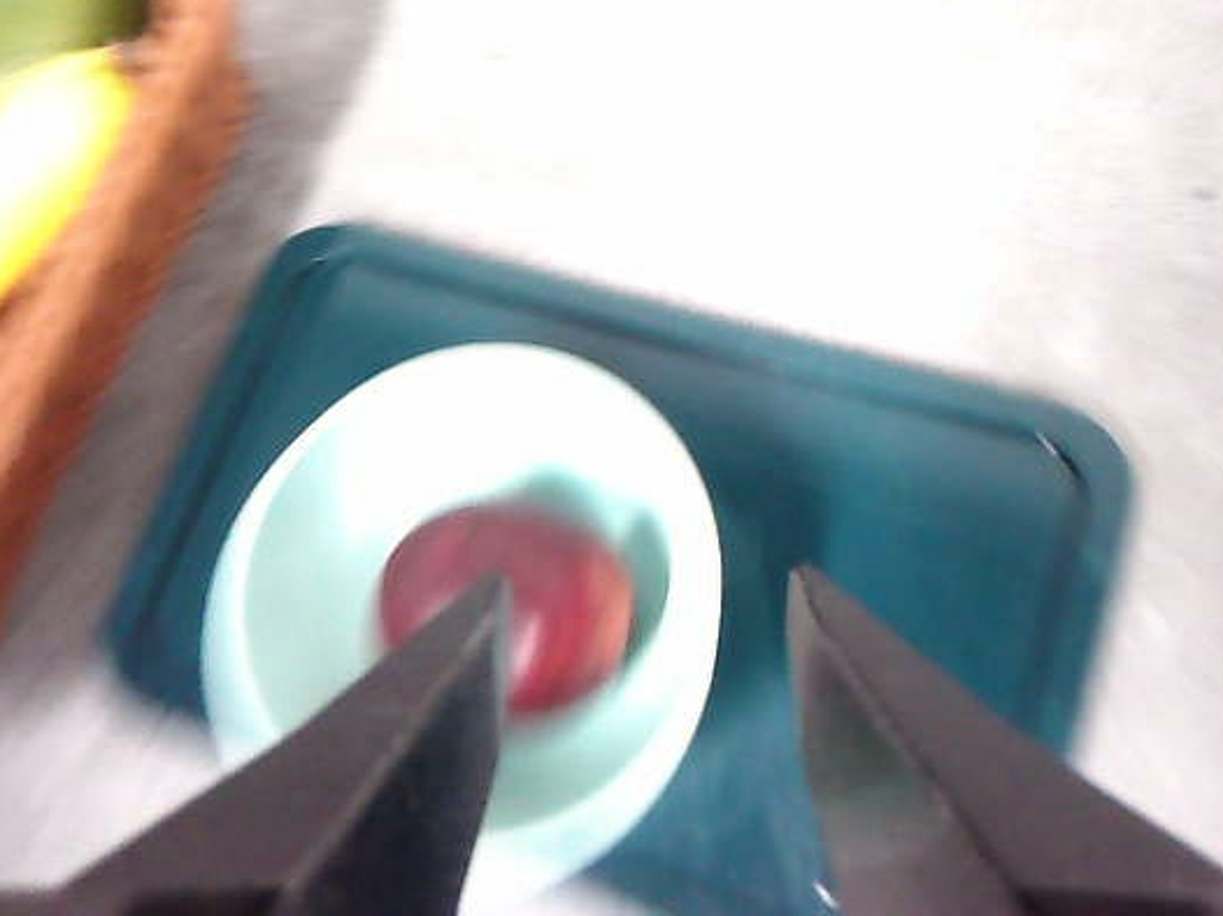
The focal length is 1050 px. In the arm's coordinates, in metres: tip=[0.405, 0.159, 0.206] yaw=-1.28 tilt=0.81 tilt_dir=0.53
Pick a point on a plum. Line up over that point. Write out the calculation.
Plum: pixel (570, 584)
Spot straight below the gripper: (799, 722)
Offset right in the image ≈ -0.045 m
Offset up in the image ≈ 0.026 m
Image right, in the arm's axes = (cos(yaw), sin(yaw)) = (cos(-1.28), sin(-1.28)) = (0.287, -0.958)
Image up, in the arm's axes = (-sin(yaw), cos(yaw)) = (0.958, 0.287)
Move = offset right × image right + offset up × image up = -0.045 × (0.287, -0.958) + 0.026 × (0.958, 0.287) = (0.012, 0.051) m
Goal = tip + move = (0.405, 0.159) + (0.012, 0.051) = (0.417, 0.210) m
Length of the move = √(0.012² + 0.051²) = 0.052 m
Lined up before the move (within 0.02 m)? 0.052 ≥ 0.02, so no
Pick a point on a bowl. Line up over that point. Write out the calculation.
Bowl: pixel (482, 421)
Spot straight below the gripper: (799, 722)
Offset right in the image ≈ -0.076 m
Offset up in the image ≈ 0.074 m
Image right, in the arm's axes = (cos(yaw), sin(yaw)) = (cos(-1.28), sin(-1.28)) = (0.287, -0.958)
Image up, in the arm's axes = (-sin(yaw), cos(yaw)) = (0.958, 0.287)
Move = offset right × image right + offset up × image up = -0.076 × (0.287, -0.958) + 0.074 × (0.958, 0.287) = (0.049, 0.094) m
Goal = tip + move = (0.405, 0.159) + (0.049, 0.094) = (0.454, 0.253) m
Length of the move = √(0.049² + 0.094²) = 0.106 m
Lined up before the move (within 0.02 m)? 0.106 ≥ 0.02, so no
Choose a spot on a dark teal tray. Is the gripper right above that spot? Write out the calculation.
Dark teal tray: pixel (963, 503)
Spot straight below the gripper: (799, 722)
Offset right in the image ≈ 0.048 m
Offset up in the image ≈ 0.055 m
Image right, in the arm's axes = (cos(yaw), sin(yaw)) = (cos(-1.28), sin(-1.28)) = (0.287, -0.958)
Image up, in the arm's axes = (-sin(yaw), cos(yaw)) = (0.958, 0.287)
Move = offset right × image right + offset up × image up = 0.048 × (0.287, -0.958) + 0.055 × (0.958, 0.287) = (0.066, -0.030) m
Goal = tip + move = (0.405, 0.159) + (0.066, -0.030) = (0.471, 0.129) m
Length of the move = √(0.066² + (-0.030)²) = 0.072 m
Lined up (within 0.02 m)? 0.072 ≥ 0.02, so no
